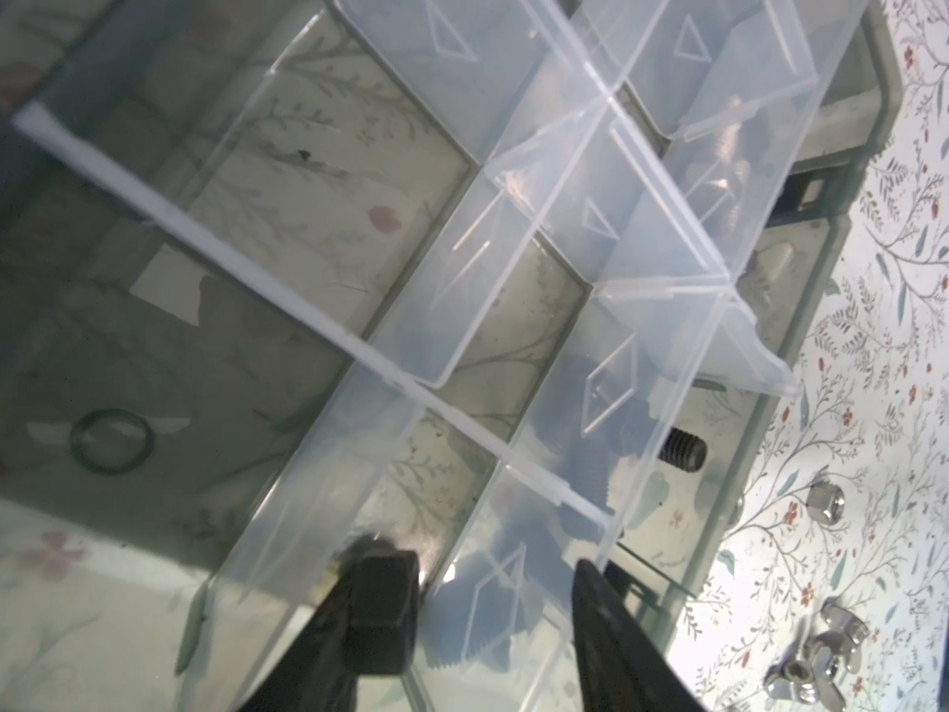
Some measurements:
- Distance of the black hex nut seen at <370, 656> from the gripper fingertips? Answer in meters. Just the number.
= 0.024
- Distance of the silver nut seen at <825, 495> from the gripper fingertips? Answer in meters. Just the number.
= 0.308
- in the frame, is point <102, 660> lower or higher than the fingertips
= lower
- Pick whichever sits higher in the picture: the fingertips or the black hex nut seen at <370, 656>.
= the fingertips
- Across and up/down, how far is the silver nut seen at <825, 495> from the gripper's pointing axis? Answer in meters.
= right by 0.248 / down by 0.116
